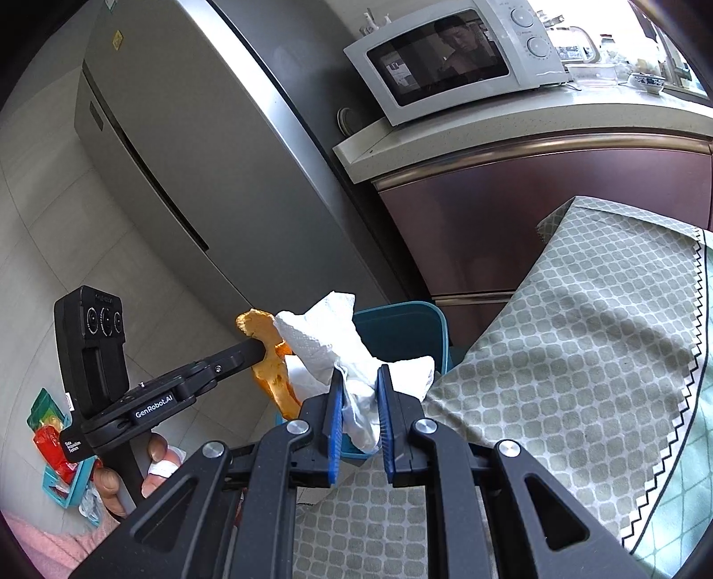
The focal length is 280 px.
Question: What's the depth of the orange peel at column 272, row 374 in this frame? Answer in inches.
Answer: 7.8

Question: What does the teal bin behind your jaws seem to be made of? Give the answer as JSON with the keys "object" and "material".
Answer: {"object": "teal bin", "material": "plastic"}

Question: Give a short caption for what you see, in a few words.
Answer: Two grippers holding scraps in a kitchen

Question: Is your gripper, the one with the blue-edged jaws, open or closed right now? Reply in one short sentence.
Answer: It is mostly closed, with its jaws pinching something between them.

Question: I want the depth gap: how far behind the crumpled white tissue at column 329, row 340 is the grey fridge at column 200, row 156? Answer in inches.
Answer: 13.1

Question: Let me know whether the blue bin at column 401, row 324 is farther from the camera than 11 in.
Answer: Yes.

